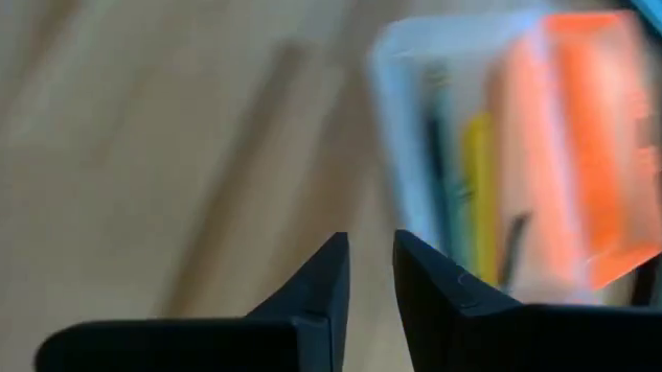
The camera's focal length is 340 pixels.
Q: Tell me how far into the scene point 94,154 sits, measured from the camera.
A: About 159 mm.
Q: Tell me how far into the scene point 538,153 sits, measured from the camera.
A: About 265 mm.
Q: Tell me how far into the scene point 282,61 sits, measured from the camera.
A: About 196 mm.
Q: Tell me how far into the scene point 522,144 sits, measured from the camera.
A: About 263 mm.
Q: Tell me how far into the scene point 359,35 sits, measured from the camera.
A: About 215 mm.
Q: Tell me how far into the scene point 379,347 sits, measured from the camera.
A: About 216 mm.
